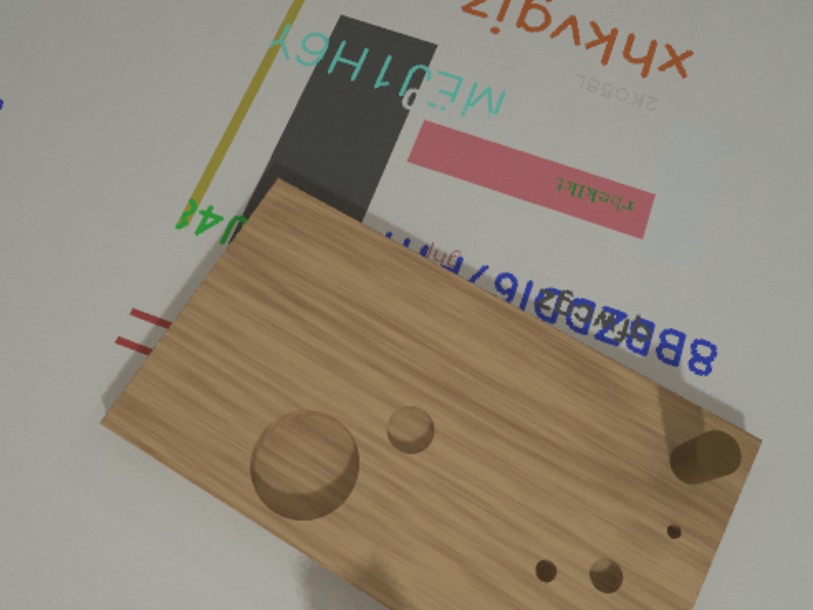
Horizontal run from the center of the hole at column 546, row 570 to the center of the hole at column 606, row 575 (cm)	2.0
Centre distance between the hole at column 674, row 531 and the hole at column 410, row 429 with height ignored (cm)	9.8
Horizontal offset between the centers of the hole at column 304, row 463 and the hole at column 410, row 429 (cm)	4.0
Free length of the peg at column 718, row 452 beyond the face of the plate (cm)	2.5
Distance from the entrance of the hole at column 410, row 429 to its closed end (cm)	0.5
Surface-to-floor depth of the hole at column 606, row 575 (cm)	0.7
